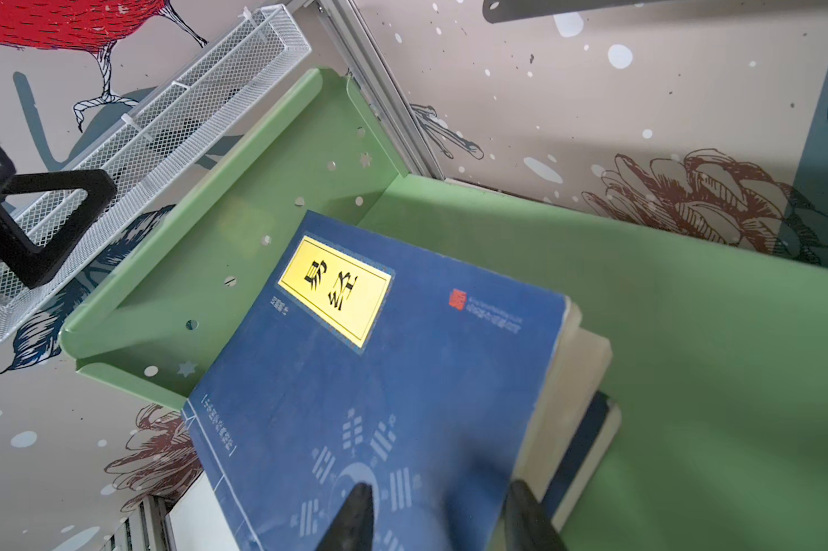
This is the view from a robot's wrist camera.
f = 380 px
Prompt: If rows were numbered upward starting from the bottom edge, which of the shelved navy book at [408, 372] or the yellow label at [341, 286] would be in a lower-numbered row?
Response: The shelved navy book

Prompt: To get the yellow label at [341, 286] farther from the gripper, should someone slide it right or left in the camera image?
Response: Left

